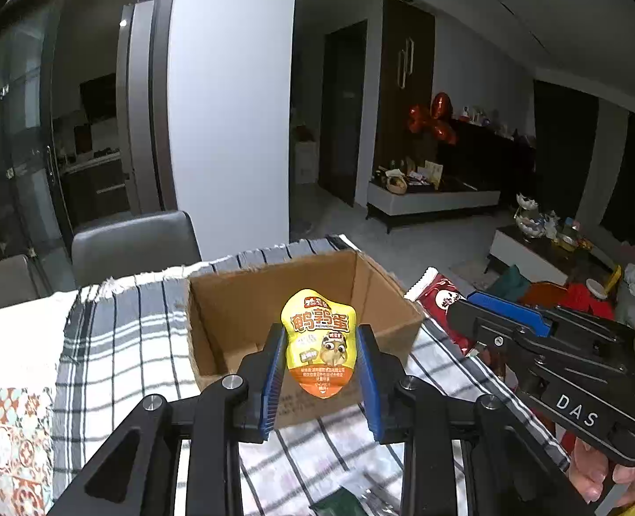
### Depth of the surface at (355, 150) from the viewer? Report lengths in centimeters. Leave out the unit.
269.5

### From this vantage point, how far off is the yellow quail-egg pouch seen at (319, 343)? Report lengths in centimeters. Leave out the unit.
11.0

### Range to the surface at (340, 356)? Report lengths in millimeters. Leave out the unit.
108

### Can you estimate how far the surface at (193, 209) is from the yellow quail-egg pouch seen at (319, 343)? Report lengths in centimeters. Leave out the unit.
134.2

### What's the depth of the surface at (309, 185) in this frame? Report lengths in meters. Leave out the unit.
3.602

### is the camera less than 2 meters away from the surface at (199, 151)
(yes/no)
Yes.

